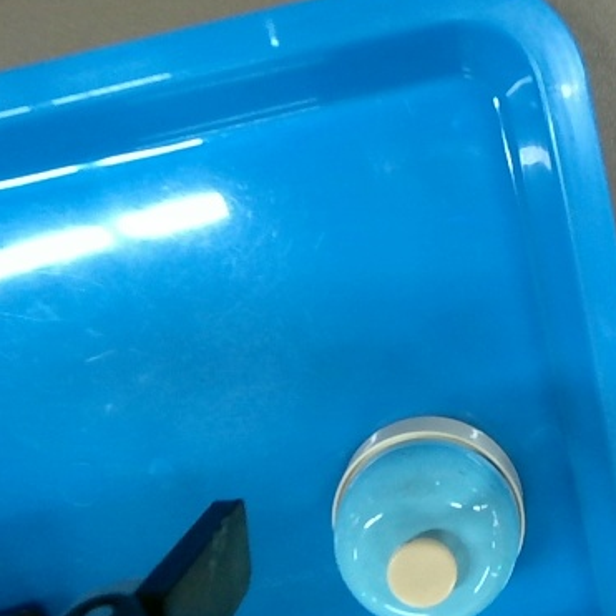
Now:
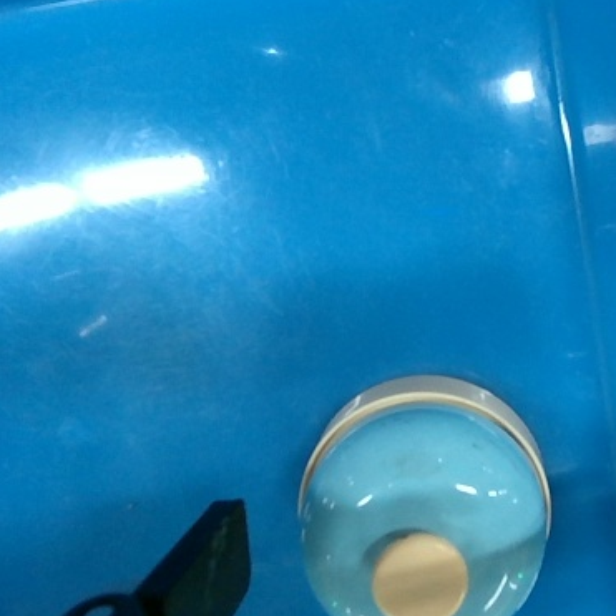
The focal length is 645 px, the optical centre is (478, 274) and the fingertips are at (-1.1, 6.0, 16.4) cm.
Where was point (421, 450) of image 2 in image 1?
[422, 476]
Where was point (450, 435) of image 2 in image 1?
[443, 464]
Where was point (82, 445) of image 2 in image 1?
[163, 475]
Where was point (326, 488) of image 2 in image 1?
[352, 507]
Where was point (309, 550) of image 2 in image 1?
[342, 554]
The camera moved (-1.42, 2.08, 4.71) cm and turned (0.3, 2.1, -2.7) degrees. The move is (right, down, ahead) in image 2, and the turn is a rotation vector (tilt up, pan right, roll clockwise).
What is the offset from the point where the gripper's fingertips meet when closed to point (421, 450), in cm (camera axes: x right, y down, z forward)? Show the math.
In image 1: (422, 476)
Lens distortion: small
Corrected for the turn = (422, 476) rotated by (-0.3, -2.1, 2.7) degrees = (388, 477)
Disparity in x = 388 - 421 = -33 px
Pixels from centre = 388 - 478 = -90 px
Depth = (focal length · move right - pixels from centre · move ahead) / disparity = (645 · (-1.42) - (-90) · 4.71) / (-33) = (-915.9 - (-423.9)) / (-33) = -492 / (-33) = 14.9 cm
Right of the camera = (x - centre x) · depth / focal length = (421 - 478) · 14.9 / 645 = -1.3 cm
Down from the camera = (y - centre y) · depth / focal length = (450 - 274) · 14.9 / 645 = 4.1 cm
Offset = (right, down, depth) - fingertips = (-1.3, 4.1, 14.9) - (-1.1, 6.0, 16.4) = (-0.2, -1.9, -1.5) cm
If I closed now, would that point be between the fingertips? no
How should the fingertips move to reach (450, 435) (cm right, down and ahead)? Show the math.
In image 1: (443, 464)
Lens distortion: small
Corrected for the turn = (443, 464) rotated by (-0.3, -2.1, 2.7) degrees = (410, 466)
Disparity in x = 410 - 450 = -40 px
Pixels from centre = 410 - 478 = -68 px
Depth = (focal length · move right - pixels from centre · move ahead) / disparity = (645 · (-1.42) - (-68) · 4.71) / (-40) = (-915.9 - (-320.28)) / (-40) = -595.62 / (-40) = 14.9 cm
Right of the camera = (x - centre x) · depth / focal length = (450 - 478) · 14.9 / 645 = -0.6 cm
Down from the camera = (y - centre y) · depth / focal length = (435 - 274) · 14.9 / 645 = 3.7 cm
Offset = (right, down, depth) - fingertips = (-0.6, 3.7, 14.9) - (-1.1, 6.0, 16.4) = (0.5, -2.3, -1.5) cm
If I closed now, would that point be between the fingertips? no
